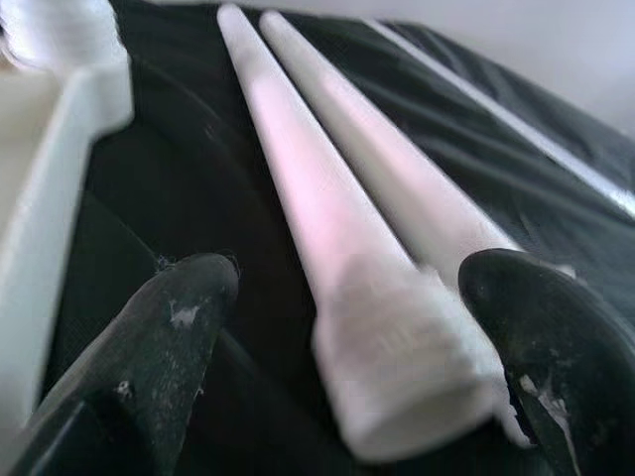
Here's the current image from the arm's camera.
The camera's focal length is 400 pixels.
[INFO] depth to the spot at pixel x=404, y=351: 10 cm
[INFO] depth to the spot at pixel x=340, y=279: 13 cm
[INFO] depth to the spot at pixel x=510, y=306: 8 cm
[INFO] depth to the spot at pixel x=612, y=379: 6 cm
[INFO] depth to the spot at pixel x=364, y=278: 12 cm
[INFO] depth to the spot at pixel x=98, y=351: 6 cm
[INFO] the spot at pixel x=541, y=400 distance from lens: 7 cm
